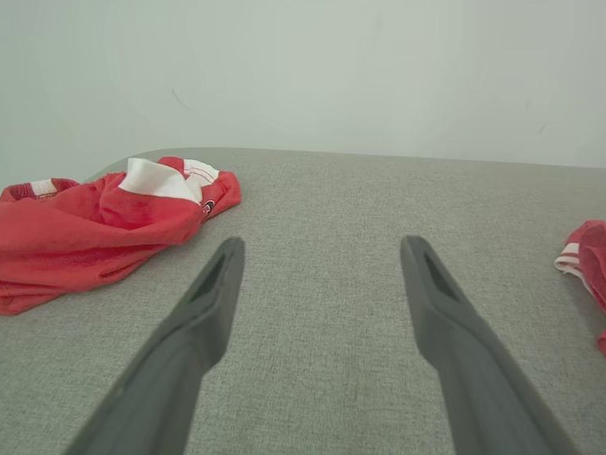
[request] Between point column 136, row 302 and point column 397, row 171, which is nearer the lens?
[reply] point column 136, row 302
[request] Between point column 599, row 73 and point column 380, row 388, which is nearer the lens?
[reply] point column 380, row 388
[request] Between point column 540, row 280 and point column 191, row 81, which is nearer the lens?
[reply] point column 540, row 280
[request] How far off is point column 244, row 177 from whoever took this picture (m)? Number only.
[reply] 0.405
